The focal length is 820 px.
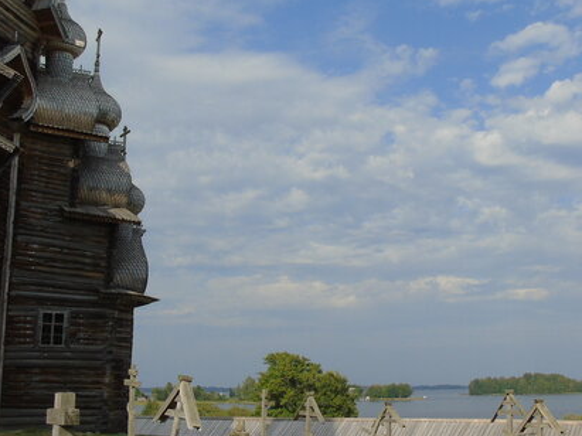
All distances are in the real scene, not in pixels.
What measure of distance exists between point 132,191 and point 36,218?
13.8ft

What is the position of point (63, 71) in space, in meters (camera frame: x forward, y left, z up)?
(30.58, 8.42, 5.42)

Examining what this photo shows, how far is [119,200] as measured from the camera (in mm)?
28607

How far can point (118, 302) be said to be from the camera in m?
27.7

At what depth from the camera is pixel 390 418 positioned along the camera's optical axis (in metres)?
28.5

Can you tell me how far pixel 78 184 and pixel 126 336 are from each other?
5425 millimetres

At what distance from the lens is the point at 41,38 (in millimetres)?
30320

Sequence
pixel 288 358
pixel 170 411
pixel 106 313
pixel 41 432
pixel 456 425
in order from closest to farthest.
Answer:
pixel 170 411, pixel 41 432, pixel 106 313, pixel 456 425, pixel 288 358

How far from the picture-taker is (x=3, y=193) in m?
24.9

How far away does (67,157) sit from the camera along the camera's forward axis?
27930mm

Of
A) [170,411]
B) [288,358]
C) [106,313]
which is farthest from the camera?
[288,358]

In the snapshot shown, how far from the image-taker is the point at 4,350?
81.8ft

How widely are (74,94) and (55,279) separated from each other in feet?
21.5

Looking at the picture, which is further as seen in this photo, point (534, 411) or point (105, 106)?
point (105, 106)

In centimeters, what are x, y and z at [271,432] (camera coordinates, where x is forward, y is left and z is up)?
(4058, 97, -1049)

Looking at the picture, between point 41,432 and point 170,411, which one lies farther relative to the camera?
point 41,432

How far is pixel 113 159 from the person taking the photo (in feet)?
98.1

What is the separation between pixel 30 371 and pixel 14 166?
20.8ft

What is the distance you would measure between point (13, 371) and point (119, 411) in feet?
13.3

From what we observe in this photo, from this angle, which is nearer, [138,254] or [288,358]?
[138,254]

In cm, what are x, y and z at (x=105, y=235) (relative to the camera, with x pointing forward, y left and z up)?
(2784, 622, -59)

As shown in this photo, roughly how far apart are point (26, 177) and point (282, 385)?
25.9 m

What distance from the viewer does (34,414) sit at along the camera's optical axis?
25.2 m
